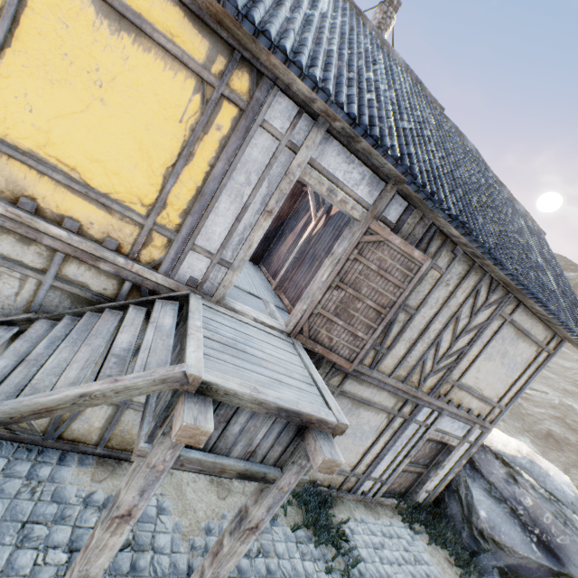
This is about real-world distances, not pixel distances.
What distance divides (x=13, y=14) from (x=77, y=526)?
18.2 feet

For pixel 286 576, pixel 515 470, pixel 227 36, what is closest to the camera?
pixel 227 36

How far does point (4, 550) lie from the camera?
3.09 meters

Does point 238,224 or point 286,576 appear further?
point 286,576

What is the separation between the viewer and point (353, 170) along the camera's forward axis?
160 inches

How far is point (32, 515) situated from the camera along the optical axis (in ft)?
11.4

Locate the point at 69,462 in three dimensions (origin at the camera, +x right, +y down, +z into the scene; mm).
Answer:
(-3161, 2510, 4172)

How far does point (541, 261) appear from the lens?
7016 millimetres

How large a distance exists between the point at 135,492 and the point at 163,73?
417 centimetres

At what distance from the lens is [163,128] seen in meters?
3.28

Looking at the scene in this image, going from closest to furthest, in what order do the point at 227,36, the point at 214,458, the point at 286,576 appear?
1. the point at 214,458
2. the point at 227,36
3. the point at 286,576

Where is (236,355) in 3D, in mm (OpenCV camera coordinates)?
(-570, 716, 3119)

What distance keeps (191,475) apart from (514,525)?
8066 millimetres

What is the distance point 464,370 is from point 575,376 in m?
62.9

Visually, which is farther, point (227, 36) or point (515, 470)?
point (515, 470)

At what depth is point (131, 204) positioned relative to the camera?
345 cm

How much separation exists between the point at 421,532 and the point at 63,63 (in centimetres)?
1060

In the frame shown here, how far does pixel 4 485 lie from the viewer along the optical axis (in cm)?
355

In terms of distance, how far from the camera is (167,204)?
3.56 m

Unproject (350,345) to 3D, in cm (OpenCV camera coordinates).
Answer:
(101, 92, 471)

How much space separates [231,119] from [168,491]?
5502 millimetres

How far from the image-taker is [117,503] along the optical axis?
259cm

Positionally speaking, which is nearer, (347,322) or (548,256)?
(347,322)
